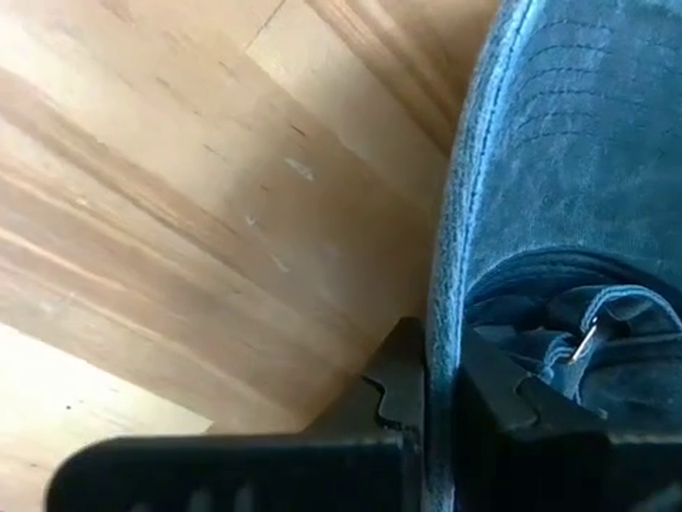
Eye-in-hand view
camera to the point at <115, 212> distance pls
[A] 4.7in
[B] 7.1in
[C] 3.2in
[A]
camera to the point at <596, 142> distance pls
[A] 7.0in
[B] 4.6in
[B]
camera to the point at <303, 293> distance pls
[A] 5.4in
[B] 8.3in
[A]
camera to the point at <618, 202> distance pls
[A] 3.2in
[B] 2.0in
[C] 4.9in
[C]
